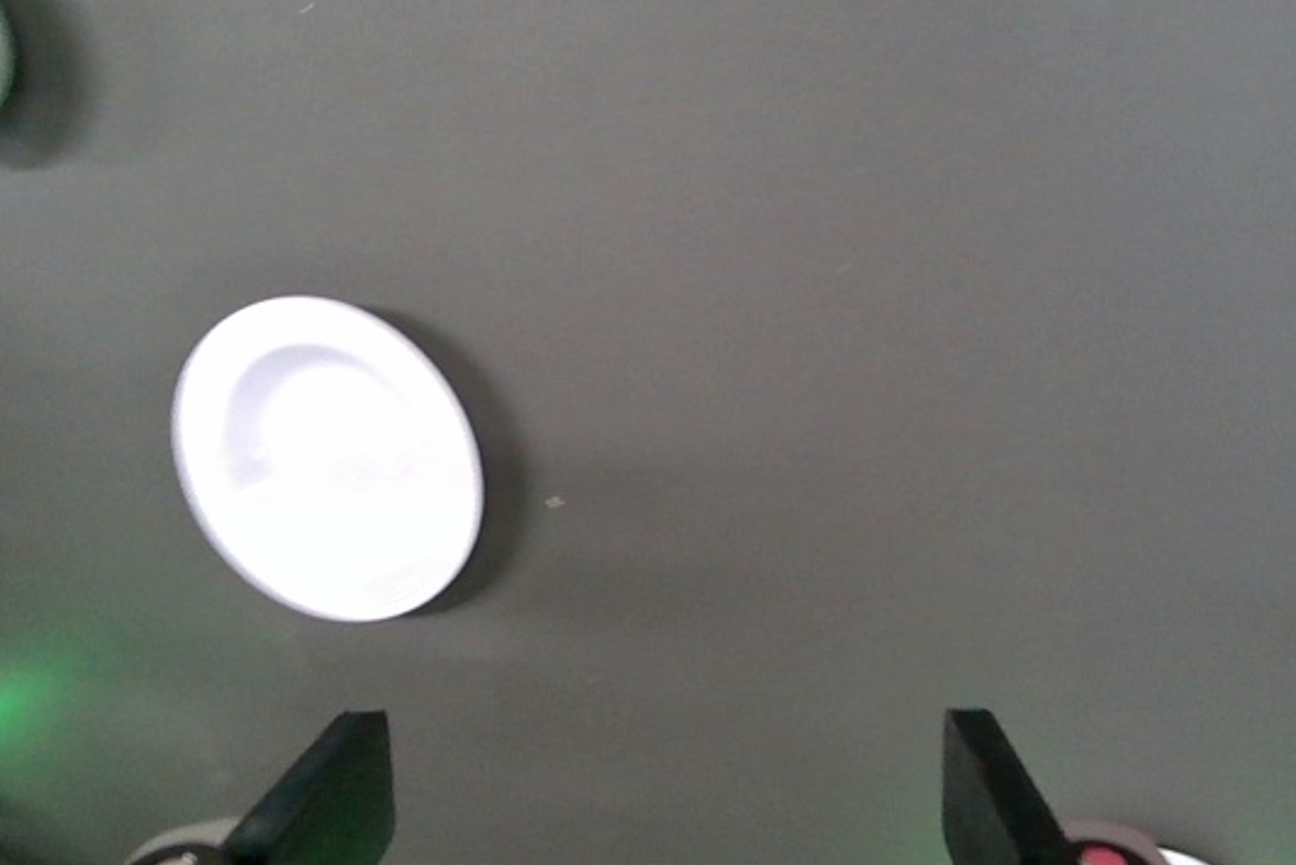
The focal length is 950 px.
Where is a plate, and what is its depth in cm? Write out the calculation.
Position in the image: (327, 461)
Edge pixels: (205, 338), (448, 581)
Size in pixels = √((448 − 205)² + (581 − 338)²) = 344 px
True size ≈ 21.9 cm
Distance from the camera = focal length × true size ÷ size in pixels = 950 × 21.9 ÷ 344 = 60.5 cm
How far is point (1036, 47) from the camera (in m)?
0.474
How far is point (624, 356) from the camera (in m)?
0.572
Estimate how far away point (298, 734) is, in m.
0.718
